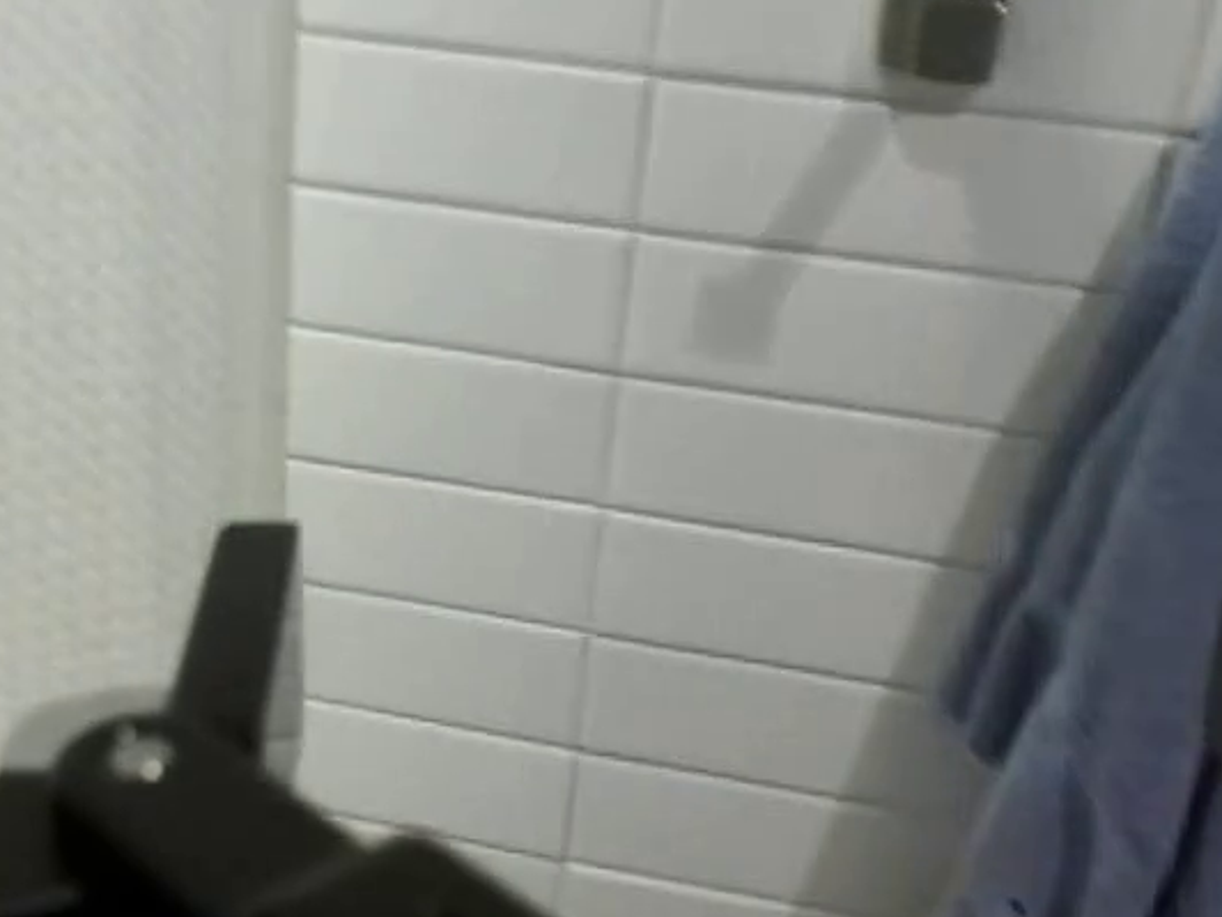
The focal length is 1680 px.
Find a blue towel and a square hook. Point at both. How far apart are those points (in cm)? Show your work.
Blue towel: pixel (1188, 490), depth: about 78.6 cm
Square hook: pixel (942, 17), depth: about 83.2 cm
Difference in the image plane: about 25.3 cm
Depth difference = 83.2 - 78.6 = 4.6 cm
Straight-line distance = sqrt(difference in the image plane^2 + depth difference^2) = sqrt(25.3^2 + 4.6^2) = 25.7 cm
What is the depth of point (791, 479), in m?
0.96
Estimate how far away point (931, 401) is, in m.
0.93
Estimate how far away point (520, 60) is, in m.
0.90
